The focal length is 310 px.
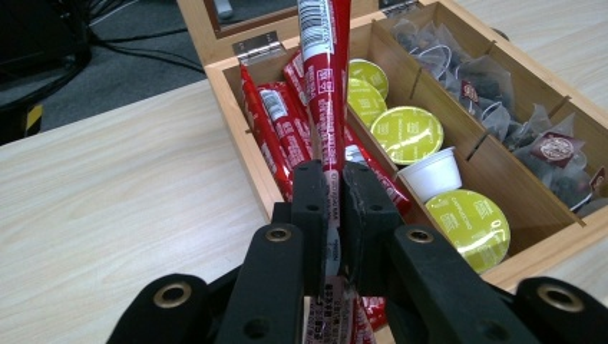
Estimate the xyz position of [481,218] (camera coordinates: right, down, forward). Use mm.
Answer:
(110, 29, 192)

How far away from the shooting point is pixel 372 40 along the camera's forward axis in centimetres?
27.8

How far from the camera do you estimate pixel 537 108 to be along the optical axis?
0.211 metres

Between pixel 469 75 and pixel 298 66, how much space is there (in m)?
0.137

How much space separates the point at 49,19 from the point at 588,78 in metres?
1.635

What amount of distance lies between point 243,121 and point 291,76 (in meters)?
0.059

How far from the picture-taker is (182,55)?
137.5 centimetres

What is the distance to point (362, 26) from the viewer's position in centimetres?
26.8

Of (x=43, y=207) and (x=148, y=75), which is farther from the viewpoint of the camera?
(x=148, y=75)

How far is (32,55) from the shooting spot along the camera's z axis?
49.39 inches

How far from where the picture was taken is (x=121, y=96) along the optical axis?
1246 mm

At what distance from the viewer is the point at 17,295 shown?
230 mm

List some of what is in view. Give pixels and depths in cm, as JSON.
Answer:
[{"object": "red stick packet", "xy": [326, 86], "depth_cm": 10.6}]

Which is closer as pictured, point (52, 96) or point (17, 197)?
point (17, 197)

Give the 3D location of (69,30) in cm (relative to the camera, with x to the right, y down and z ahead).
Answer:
(-96.9, -58.5, 127.5)

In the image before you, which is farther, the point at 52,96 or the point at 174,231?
the point at 52,96

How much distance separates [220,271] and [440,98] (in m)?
0.207

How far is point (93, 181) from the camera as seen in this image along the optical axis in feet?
0.921
